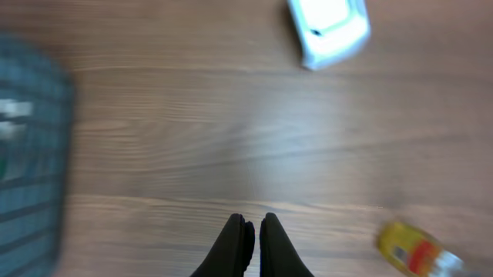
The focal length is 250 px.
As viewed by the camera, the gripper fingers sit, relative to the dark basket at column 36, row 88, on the right.
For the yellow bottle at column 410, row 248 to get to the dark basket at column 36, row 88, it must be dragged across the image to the left.
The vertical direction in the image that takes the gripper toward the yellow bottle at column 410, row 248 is down.
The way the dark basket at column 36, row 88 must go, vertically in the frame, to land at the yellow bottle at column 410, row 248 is down.
